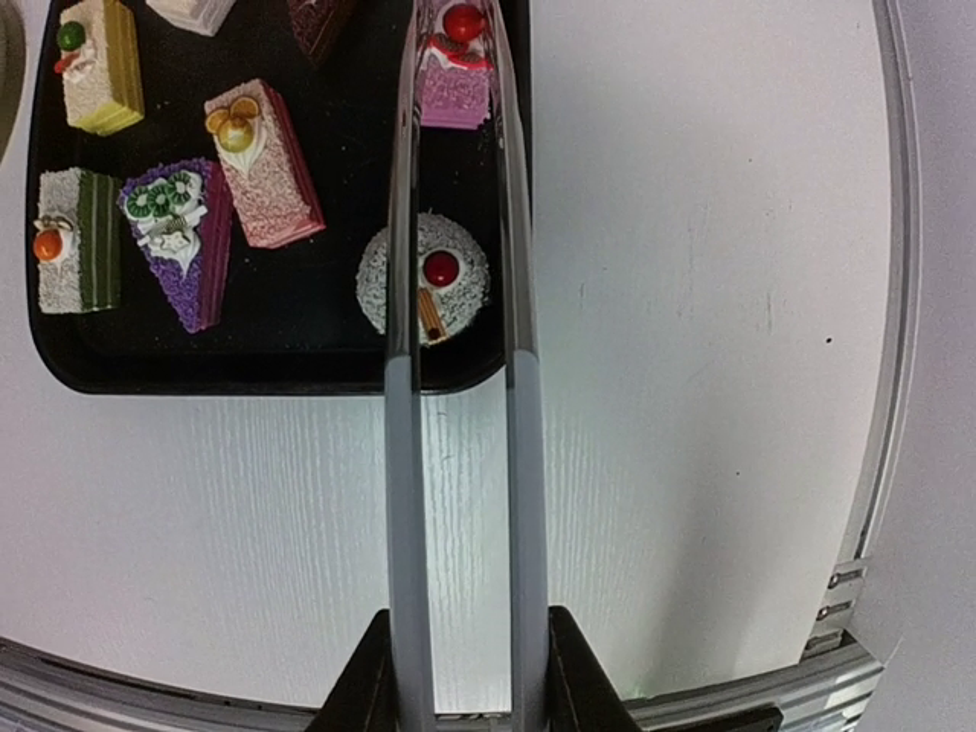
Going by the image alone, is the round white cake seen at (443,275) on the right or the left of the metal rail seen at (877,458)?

Left.

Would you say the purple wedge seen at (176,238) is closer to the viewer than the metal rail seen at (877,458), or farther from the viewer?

Closer.

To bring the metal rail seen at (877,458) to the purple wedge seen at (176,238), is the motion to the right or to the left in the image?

Left.

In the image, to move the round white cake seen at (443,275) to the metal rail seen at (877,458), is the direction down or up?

Down.

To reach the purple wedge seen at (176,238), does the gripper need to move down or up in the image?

Up.

